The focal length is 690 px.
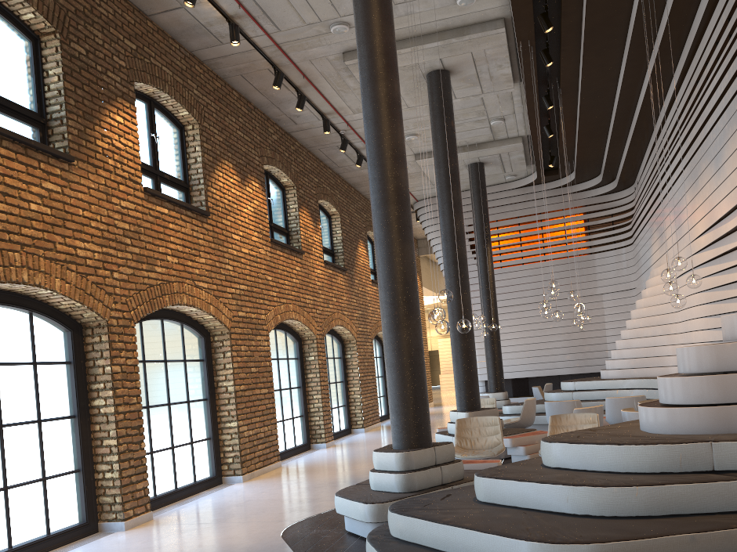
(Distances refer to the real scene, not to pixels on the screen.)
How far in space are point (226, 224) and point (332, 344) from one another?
5981mm

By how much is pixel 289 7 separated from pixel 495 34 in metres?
2.93

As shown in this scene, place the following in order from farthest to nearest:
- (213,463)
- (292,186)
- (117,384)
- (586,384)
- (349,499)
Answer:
(292,186) > (586,384) > (213,463) > (117,384) > (349,499)

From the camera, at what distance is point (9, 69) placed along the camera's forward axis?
274 inches

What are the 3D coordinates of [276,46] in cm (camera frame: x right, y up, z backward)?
(-130, 321, -1022)

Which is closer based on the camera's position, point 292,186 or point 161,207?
point 161,207

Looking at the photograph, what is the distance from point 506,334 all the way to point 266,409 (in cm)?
961

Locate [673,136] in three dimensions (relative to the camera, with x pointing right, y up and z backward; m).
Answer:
(4.80, 2.18, -11.24)

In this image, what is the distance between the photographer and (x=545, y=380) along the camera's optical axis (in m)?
19.1

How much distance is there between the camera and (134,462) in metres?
7.38

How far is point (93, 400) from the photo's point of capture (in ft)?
24.0

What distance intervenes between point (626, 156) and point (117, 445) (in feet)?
38.7

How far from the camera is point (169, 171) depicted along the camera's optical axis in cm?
965

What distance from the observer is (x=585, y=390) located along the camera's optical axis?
12.9 metres

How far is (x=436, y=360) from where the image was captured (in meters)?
46.9

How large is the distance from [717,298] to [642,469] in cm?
637

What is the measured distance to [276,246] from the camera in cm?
1229

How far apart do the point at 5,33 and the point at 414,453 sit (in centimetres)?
562

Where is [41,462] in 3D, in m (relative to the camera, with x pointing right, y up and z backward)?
(-3.19, -1.81, -6.57)

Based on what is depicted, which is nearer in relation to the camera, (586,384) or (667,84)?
(667,84)

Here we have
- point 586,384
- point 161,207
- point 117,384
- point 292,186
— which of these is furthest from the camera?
point 292,186

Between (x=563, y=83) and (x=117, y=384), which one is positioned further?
(x=563, y=83)

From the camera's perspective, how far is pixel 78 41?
7656 mm
